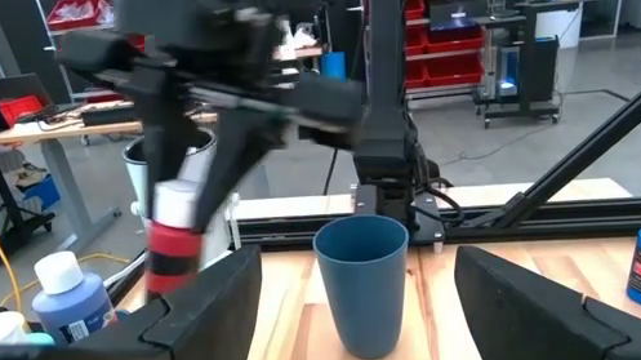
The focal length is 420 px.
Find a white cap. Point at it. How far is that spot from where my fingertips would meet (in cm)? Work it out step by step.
Where the fingertips would meet: pixel (362, 267), depth ≈ 11.0 cm
White cap: pixel (57, 269), depth ≈ 31.3 cm
Ahead = object depth - fingertip depth = 31.3 - 11.0 = 20.3 cm
Right of the fingertips ≈ -21.1 cm
Down from the fingertips ≈ 3.7 cm
Total distance = sqrt(ahead^2 + right^2 + down^2) = sqrt(20.3^2 + (-21.1)^2 + 3.7^2) = 29.5 cm
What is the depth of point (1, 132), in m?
2.098
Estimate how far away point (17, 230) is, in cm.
259.4
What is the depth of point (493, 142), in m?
3.318
